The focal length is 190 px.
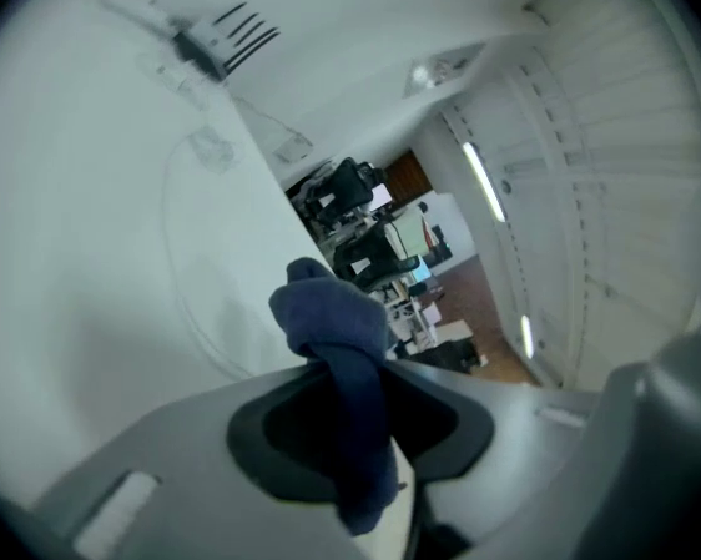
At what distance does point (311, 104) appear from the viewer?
2.340ft

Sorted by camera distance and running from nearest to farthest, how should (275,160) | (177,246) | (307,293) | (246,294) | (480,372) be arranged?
(307,293) < (177,246) < (246,294) < (275,160) < (480,372)

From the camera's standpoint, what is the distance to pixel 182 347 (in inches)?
4.86

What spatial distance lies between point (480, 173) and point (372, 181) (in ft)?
5.421

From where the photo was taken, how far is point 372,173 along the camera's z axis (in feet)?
4.998

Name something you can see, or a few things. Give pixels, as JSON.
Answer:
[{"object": "cloth", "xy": [338, 341]}]

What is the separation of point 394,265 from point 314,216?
922mm

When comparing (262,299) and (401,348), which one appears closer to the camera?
(262,299)

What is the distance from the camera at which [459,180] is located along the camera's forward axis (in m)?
2.912

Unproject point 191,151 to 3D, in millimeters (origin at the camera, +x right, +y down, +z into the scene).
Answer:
(-240, -191, 194)

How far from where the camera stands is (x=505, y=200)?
7.679 feet

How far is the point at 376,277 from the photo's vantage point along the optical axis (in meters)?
1.620

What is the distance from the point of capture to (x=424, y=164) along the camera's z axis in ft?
11.984

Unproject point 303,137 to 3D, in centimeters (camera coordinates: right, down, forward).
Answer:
(-29.5, -89.7, 98.2)

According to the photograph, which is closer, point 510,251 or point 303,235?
point 303,235

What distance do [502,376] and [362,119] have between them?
5.461 meters

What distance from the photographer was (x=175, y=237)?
5.95 inches

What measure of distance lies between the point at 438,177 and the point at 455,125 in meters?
1.344
